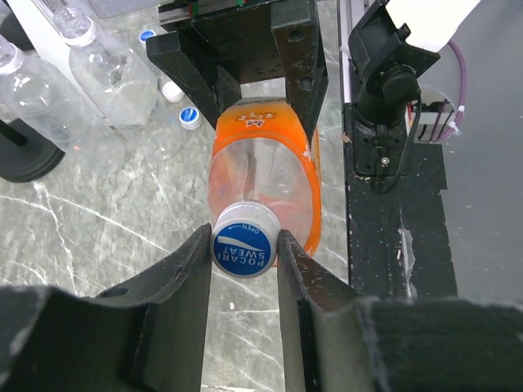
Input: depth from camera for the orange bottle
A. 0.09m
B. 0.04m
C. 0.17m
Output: C.
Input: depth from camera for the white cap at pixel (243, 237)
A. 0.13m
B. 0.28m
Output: A.
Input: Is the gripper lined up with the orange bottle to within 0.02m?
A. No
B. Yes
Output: B.
